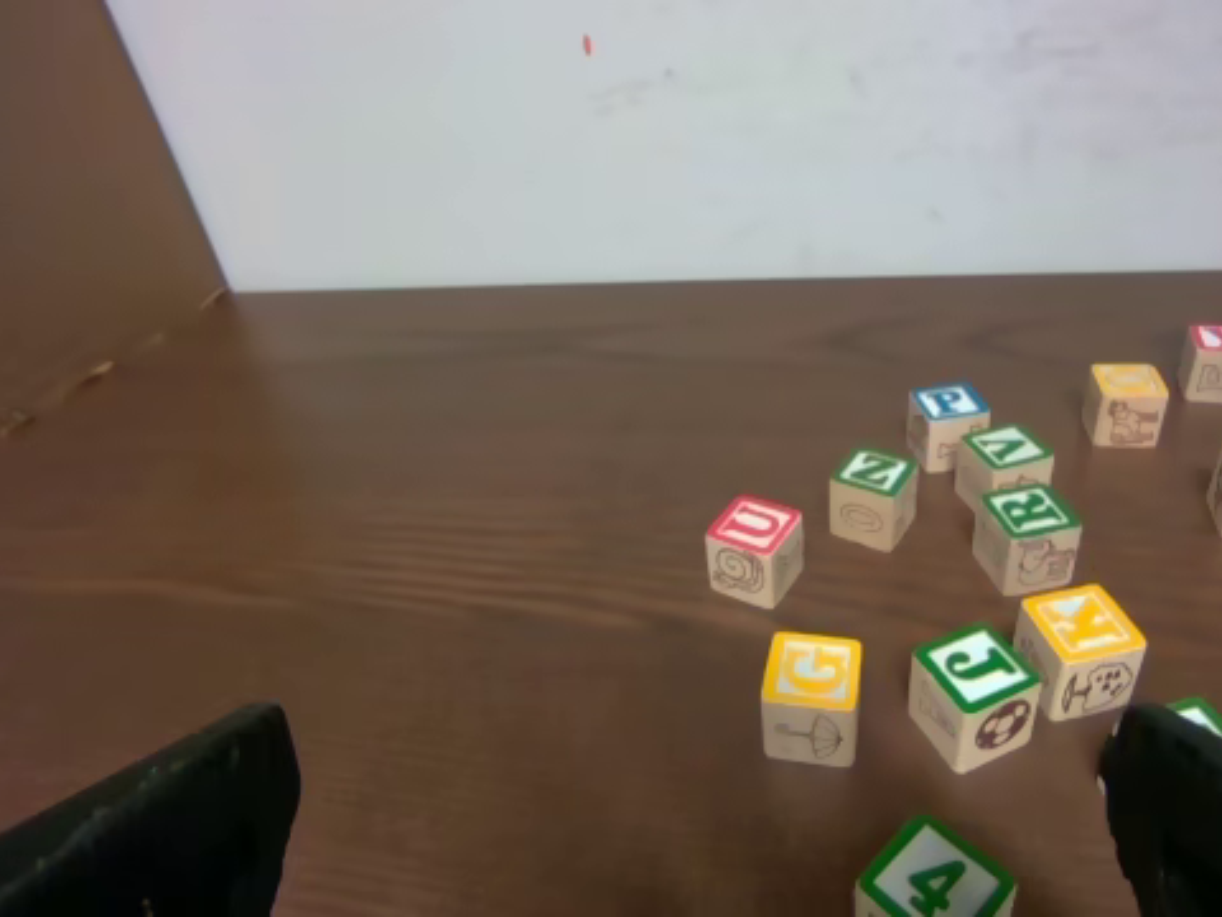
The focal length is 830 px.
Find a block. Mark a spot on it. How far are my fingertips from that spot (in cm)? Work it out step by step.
Where the fingertips would meet: at (685, 753), depth ≈ 9.5 cm
Block: at (973, 678), depth ≈ 25.9 cm
Ahead = object depth − fingertip depth = 25.9 − 9.5 = 16.4 cm
Right of the fingertips ≈ 8.9 cm
Down from the fingertips ≈ 3.5 cm
Straight-line distance = √(ahead² + right² + down²) = √(16.4² + 8.9² + 3.5²) = 19.0 cm
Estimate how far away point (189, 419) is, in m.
0.518
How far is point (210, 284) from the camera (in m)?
0.667
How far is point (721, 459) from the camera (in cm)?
42.4
